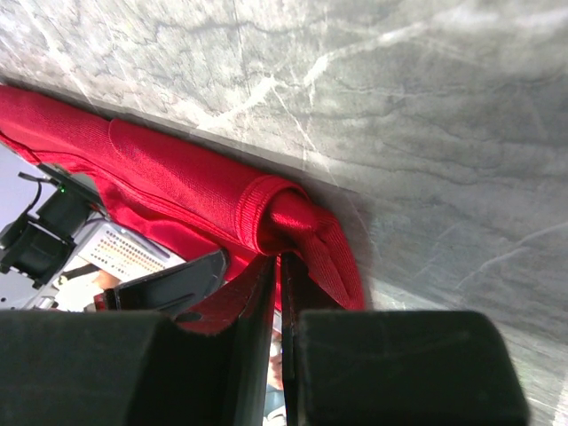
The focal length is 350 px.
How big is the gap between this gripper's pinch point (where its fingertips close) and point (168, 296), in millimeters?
134

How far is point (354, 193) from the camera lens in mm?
84

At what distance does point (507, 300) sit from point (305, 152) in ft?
0.21

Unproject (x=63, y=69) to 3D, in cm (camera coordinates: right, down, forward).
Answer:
(-8.4, -5.2, 12.7)

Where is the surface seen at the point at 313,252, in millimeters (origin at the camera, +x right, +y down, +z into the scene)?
(7, 13, 106)

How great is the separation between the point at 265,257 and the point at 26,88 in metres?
0.17

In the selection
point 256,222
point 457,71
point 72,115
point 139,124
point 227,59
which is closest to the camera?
point 457,71

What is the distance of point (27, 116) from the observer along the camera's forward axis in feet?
0.57

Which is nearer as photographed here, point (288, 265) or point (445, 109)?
point (445, 109)

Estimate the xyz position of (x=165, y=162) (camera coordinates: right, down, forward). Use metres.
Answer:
(-0.042, -0.016, 0.117)

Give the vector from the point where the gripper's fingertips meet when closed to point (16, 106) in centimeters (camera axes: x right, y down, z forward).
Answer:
(-13.6, -7.2, 2.9)

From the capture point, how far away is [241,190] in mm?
97

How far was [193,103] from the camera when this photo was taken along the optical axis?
0.09m

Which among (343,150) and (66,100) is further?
(66,100)

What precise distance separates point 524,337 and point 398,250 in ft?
0.22

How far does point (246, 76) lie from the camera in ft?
0.23

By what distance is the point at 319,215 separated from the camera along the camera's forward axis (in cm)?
9.6

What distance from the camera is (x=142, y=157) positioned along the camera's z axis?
12.4cm

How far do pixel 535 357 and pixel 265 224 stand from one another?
0.07m

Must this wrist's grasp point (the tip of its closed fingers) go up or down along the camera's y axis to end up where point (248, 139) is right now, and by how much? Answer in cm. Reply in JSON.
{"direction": "up", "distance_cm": 3.7}

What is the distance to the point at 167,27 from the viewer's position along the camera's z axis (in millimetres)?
71

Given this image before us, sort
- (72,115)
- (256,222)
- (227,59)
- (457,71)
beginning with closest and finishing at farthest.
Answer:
(457,71), (227,59), (256,222), (72,115)

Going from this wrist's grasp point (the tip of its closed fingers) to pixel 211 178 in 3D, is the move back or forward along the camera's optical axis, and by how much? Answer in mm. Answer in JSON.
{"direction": "back", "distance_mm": 45}

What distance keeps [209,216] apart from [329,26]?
7.3 cm

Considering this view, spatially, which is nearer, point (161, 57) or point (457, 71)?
point (457, 71)

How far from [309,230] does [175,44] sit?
0.181 feet

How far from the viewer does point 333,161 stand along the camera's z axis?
0.08 metres
